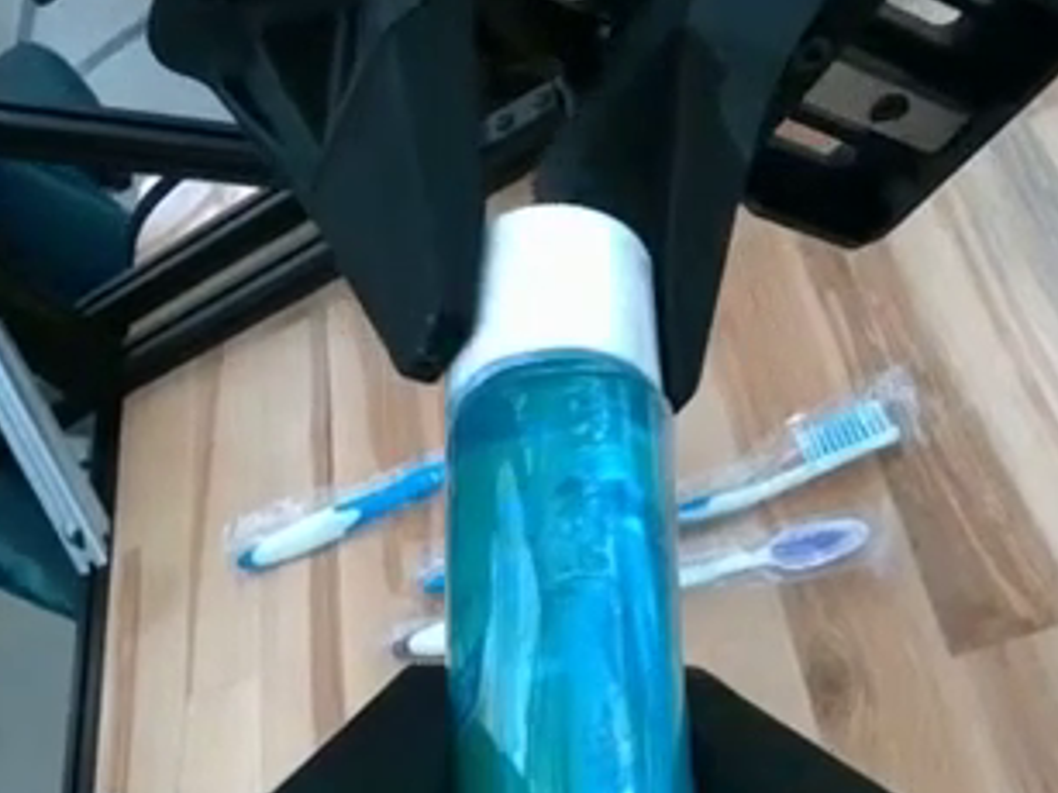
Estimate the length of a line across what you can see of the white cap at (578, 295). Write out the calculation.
Physical span ≈ 1.7 cm
Edges: (481, 302), (649, 291)
Apparent span = √((649 - 481)² + (302 - 291)²) = 168 px
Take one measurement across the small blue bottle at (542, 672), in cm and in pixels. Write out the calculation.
Physical span ≈ 1.9 cm
Edges: (449, 672), (680, 672)
Apparent span = 680 - 449 = 231 px
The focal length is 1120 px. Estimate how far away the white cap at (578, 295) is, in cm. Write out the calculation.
Depth = focal length · physical span / apparent span = 1120 · 1.7 / 168 = 11.3 cm
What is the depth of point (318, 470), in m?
0.517
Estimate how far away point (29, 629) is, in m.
1.958
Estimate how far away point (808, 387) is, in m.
0.397
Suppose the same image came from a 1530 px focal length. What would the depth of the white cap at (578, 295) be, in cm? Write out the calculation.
Depth = focal length · physical span / apparent span = 1530 · 1.7 / 168 = 15.5 cm
